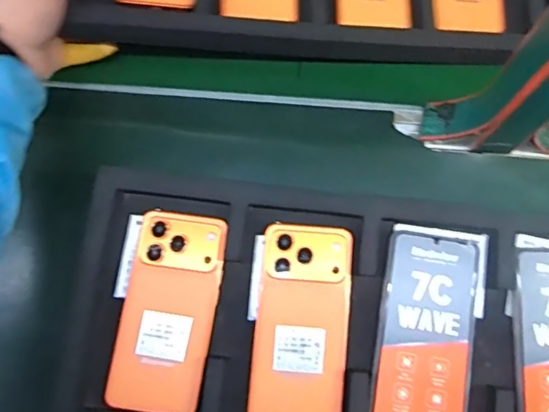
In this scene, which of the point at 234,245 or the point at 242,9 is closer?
the point at 234,245

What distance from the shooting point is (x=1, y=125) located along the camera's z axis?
0.41 meters

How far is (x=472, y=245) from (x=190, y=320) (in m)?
0.25

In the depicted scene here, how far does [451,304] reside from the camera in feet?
1.40

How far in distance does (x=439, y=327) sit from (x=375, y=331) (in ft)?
0.18

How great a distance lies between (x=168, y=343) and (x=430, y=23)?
401 millimetres

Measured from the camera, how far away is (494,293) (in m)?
0.44

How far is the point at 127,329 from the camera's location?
45.2 cm

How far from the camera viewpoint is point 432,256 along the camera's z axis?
43.2 cm

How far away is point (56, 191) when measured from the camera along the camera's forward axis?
0.55 meters

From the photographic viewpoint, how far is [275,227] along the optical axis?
45.2cm

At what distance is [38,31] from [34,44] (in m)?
0.01

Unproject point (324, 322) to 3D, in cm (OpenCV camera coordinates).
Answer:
(4.4, 9.8, 43.7)

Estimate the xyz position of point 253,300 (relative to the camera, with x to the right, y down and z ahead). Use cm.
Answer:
(-1.6, 8.2, 45.2)

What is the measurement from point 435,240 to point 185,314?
224 mm

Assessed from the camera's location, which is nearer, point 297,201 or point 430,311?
point 430,311

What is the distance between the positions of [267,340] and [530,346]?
22.2 centimetres

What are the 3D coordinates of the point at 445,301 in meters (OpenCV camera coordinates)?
(0.146, 0.081, 0.426)

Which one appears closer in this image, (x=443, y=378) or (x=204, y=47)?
(x=443, y=378)

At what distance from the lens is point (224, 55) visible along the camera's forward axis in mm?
524

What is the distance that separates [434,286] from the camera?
428mm
